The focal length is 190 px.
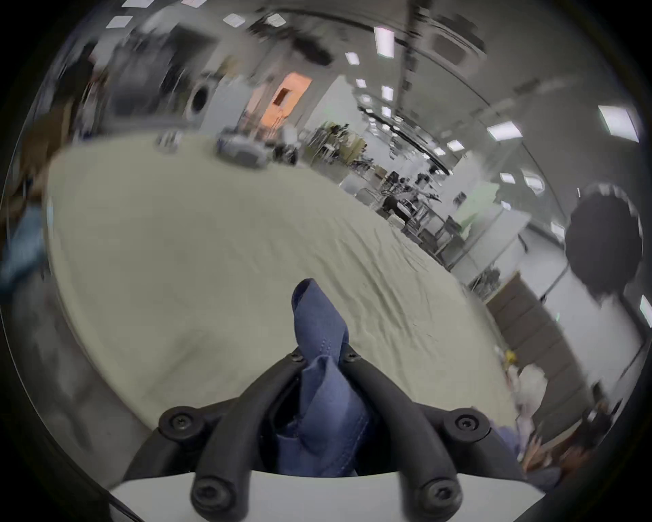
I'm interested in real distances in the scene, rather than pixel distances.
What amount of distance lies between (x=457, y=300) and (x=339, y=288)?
67.8 cm

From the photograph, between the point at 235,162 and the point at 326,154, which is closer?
the point at 235,162

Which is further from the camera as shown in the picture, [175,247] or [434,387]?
[434,387]

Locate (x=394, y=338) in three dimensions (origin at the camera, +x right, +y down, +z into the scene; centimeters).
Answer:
(13.0, 14.9, 33.8)

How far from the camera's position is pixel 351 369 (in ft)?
0.258

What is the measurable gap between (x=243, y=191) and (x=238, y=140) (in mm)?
245

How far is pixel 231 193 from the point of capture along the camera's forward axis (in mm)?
423

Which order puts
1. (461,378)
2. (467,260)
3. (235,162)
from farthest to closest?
(467,260) > (235,162) > (461,378)

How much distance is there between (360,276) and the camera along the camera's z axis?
0.443 metres

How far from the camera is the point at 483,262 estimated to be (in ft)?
7.921

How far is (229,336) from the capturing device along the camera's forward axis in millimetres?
197

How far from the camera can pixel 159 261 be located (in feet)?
0.666

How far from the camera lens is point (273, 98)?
16.388ft

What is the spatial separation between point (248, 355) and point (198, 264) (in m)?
0.149

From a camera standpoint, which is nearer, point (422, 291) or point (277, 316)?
point (277, 316)

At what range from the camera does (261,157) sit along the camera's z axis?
1.899 feet

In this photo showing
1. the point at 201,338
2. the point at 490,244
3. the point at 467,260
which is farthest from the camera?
the point at 467,260

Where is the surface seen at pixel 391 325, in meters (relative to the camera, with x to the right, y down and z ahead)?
(0.132, 0.131, 0.364)

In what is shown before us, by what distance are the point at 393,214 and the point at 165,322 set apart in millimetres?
3771

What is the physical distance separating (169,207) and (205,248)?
138 mm

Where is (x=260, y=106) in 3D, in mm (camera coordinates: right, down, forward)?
(-2372, -5559, 5165)

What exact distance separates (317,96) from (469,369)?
7.332m

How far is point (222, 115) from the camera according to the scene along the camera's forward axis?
1649mm
